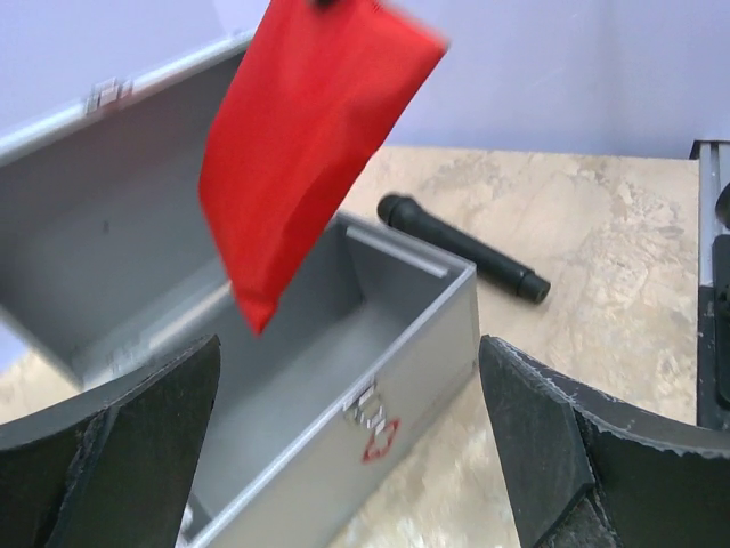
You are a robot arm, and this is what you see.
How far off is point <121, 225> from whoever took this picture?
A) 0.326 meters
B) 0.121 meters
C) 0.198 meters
A
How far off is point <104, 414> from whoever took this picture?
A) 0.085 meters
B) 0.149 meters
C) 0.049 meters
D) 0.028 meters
A
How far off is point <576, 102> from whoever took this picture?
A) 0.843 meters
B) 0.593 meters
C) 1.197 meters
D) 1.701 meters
B
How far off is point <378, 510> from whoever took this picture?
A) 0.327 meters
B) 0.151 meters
A
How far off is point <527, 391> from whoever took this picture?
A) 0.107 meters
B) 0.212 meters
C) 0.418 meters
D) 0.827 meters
A
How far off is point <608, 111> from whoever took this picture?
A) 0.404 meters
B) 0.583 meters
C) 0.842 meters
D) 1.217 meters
B
